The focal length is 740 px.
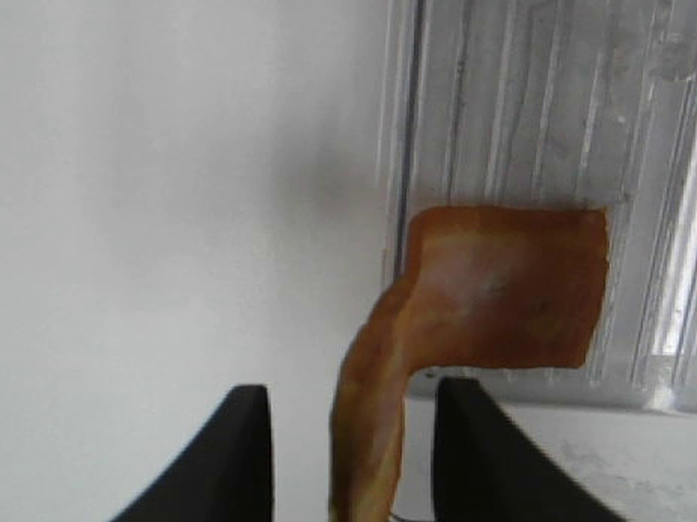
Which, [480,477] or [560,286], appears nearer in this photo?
[480,477]

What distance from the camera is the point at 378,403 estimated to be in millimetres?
108

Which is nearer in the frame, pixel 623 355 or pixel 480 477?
pixel 480 477

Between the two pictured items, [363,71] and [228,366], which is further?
[228,366]

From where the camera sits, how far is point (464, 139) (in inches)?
7.09

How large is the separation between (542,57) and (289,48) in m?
0.060

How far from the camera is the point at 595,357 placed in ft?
0.652

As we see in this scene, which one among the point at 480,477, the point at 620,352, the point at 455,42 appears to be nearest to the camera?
the point at 480,477

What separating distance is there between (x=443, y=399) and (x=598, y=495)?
12.3 cm

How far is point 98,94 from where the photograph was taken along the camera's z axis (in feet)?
0.580

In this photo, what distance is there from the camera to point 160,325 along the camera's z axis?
196 mm

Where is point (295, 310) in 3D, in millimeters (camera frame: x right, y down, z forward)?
(-14, 13, 195)

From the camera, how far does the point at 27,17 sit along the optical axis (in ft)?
0.562

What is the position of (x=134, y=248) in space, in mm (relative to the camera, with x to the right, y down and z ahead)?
(-54, -3, 189)

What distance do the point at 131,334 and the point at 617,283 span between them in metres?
0.127

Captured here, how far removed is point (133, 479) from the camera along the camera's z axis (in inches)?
8.29

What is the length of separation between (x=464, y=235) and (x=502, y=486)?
0.102 m

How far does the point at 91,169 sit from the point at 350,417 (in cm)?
10.9

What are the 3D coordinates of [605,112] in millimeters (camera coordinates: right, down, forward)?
(62, -36, 178)

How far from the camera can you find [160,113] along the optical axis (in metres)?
0.178

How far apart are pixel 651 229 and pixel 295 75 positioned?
96 millimetres

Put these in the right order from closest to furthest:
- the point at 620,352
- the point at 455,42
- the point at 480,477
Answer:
the point at 480,477 < the point at 455,42 < the point at 620,352

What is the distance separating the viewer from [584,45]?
17.3 cm
